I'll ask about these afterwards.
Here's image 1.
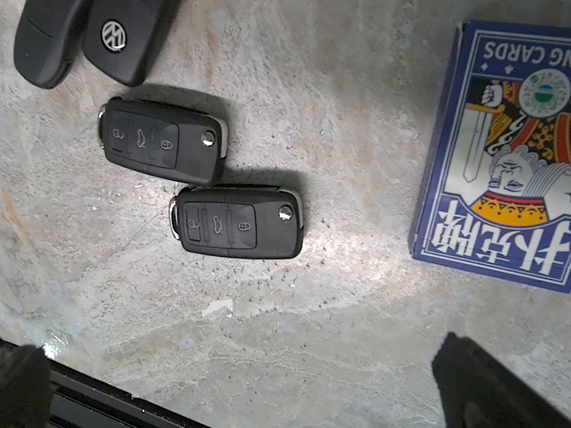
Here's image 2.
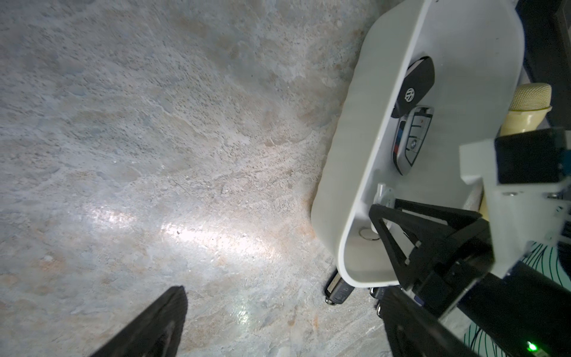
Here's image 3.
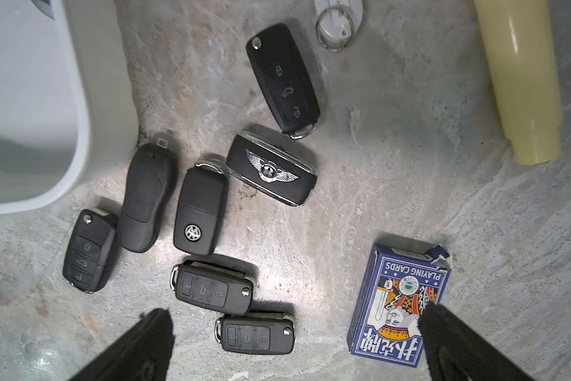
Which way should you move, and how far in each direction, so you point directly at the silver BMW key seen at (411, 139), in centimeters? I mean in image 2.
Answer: right: 14.8 / up: 2.5
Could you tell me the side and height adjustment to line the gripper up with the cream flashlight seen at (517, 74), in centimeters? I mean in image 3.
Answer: right: 15.1 / up: 8.9
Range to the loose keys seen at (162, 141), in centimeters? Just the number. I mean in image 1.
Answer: 19.1
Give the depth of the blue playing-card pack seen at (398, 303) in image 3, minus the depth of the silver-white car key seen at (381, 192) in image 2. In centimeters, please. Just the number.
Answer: -3.2
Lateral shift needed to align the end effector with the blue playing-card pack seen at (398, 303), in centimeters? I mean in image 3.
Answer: right: 8.3
